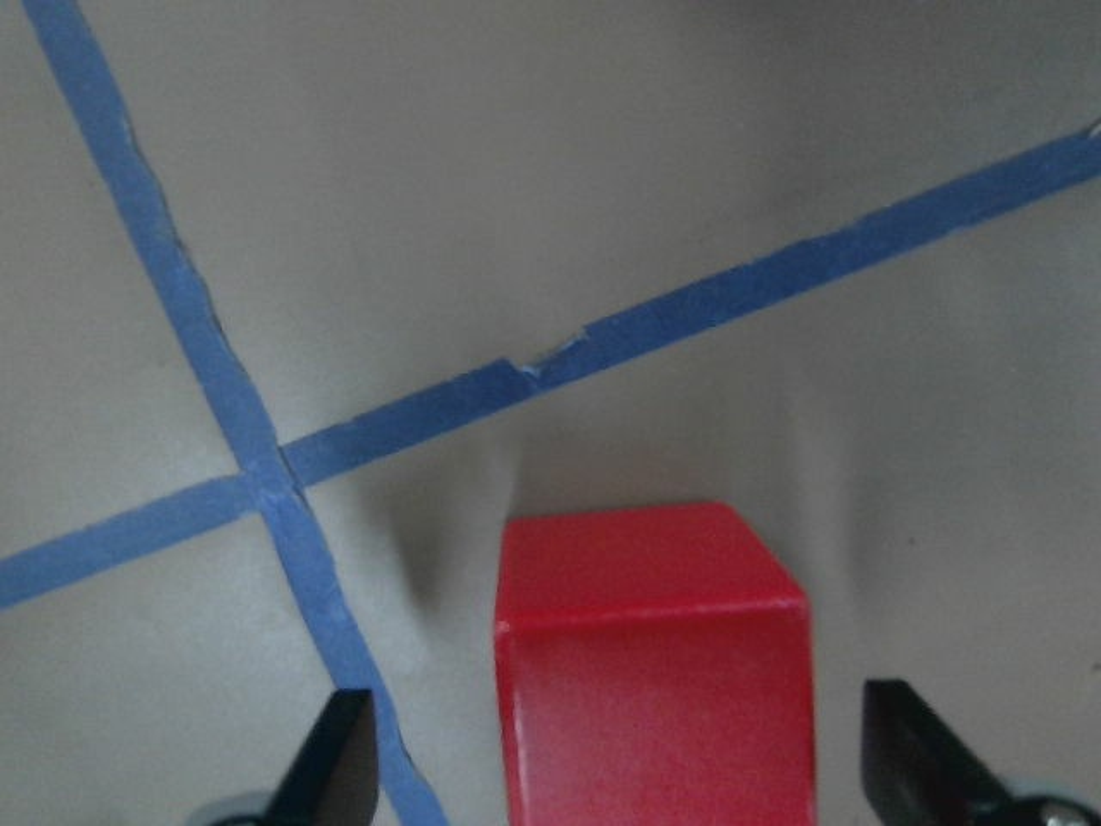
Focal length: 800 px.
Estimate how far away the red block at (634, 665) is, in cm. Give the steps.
Real size ≈ 4.7 cm
Edges: (498, 665), (809, 665)
Size in the image = 809 - 498 = 311 px
Depth = focal length × real size / size in the image = 800 × 4.7 / 311 = 12.1 cm
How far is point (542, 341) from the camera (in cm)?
16.0
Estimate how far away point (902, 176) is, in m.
0.16
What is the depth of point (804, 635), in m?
0.12
